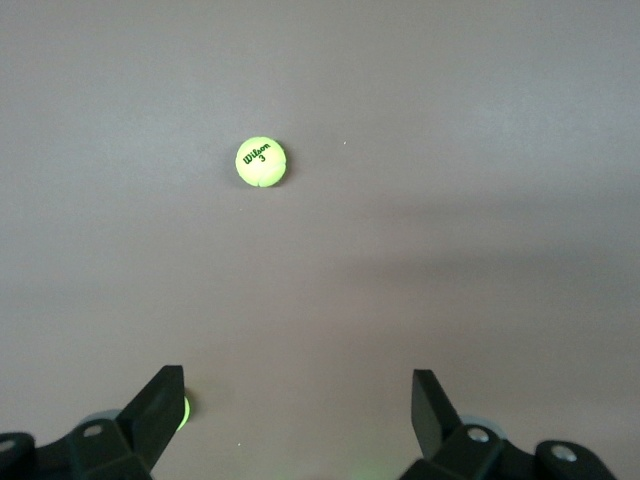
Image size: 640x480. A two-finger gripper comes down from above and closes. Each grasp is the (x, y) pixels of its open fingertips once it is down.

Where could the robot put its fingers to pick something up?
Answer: [[259, 193], [265, 130]]

